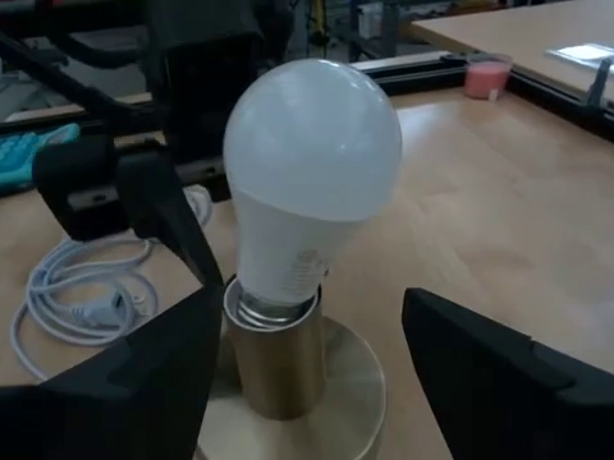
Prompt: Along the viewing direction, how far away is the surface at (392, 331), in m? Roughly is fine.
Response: About 0.25 m.

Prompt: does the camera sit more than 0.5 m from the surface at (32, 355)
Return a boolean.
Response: False

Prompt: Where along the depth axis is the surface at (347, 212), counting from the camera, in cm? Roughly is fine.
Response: About 11 cm.

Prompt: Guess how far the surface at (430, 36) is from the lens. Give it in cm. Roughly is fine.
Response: About 87 cm.

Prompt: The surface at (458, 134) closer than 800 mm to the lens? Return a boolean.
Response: True

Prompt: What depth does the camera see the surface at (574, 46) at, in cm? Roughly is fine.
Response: About 68 cm.

